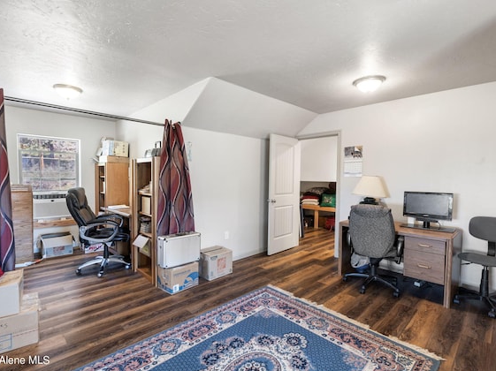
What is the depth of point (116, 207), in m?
4.246
